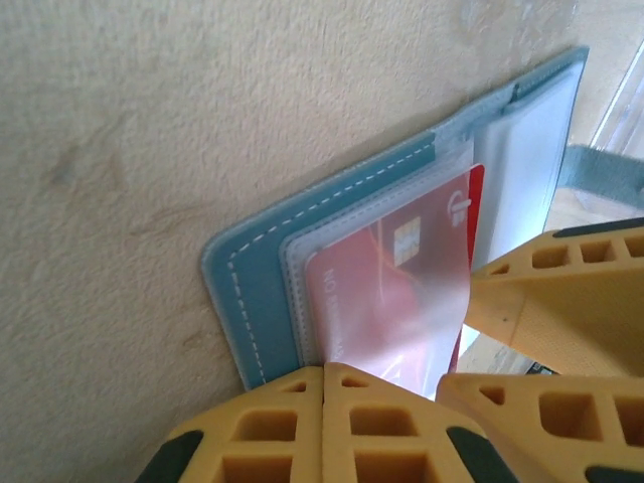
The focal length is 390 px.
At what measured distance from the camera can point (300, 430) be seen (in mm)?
64

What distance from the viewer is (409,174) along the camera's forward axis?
0.287 ft

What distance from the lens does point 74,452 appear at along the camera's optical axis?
0.199 ft

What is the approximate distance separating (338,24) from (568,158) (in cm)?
15.8

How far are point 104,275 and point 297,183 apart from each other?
3.5 centimetres

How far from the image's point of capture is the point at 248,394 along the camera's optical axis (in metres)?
0.08

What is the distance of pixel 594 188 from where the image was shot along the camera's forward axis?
0.571ft

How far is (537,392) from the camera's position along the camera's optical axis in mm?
83

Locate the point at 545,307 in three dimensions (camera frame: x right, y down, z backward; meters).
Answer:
(0.068, 0.020, -0.116)

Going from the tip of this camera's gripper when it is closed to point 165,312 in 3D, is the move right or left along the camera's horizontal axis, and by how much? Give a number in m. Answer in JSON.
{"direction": "left", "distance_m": 0.025}

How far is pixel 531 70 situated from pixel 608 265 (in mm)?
64

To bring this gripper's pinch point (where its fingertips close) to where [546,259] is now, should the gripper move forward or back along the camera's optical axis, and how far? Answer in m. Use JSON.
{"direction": "forward", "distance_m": 0.029}

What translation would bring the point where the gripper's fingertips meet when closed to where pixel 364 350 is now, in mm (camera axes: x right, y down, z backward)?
(11, -7, -2)

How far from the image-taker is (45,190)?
0.04 metres

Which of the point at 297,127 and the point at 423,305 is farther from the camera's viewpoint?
the point at 423,305

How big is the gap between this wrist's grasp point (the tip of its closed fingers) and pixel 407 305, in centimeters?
2.9

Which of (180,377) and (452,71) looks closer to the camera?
(180,377)

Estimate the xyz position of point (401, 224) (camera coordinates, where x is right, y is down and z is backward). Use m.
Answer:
(0.019, -0.003, -0.088)

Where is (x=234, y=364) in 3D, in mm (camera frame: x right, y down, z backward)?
(-17, 25, -79)

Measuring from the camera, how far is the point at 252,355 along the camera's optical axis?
0.08m

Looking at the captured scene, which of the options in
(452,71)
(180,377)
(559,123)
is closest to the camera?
(180,377)

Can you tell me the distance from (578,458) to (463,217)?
0.06m

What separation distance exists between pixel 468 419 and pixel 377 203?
43 mm

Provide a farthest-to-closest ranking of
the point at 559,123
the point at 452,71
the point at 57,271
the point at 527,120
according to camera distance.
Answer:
the point at 559,123 → the point at 527,120 → the point at 452,71 → the point at 57,271

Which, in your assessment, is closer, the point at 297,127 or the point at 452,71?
the point at 297,127

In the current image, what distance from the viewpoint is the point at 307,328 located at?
0.08 m

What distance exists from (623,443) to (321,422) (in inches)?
2.12
